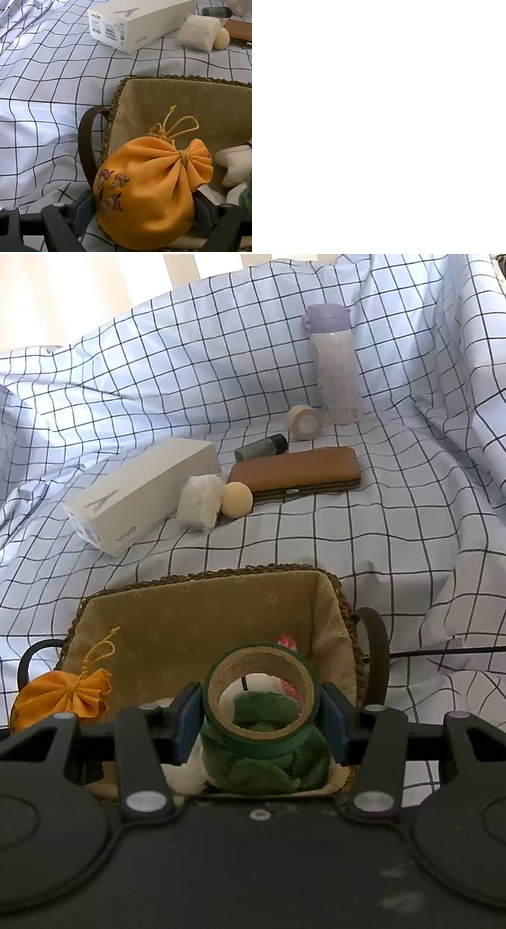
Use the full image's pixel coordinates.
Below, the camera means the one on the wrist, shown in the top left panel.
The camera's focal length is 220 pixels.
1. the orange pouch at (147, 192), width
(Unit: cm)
8.8 cm
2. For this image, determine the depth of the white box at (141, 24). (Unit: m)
0.284 m
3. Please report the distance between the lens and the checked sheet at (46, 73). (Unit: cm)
29.4 cm
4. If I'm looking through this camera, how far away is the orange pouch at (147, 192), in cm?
12.0 cm
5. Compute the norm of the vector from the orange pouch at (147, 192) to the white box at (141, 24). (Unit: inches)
10.0 in
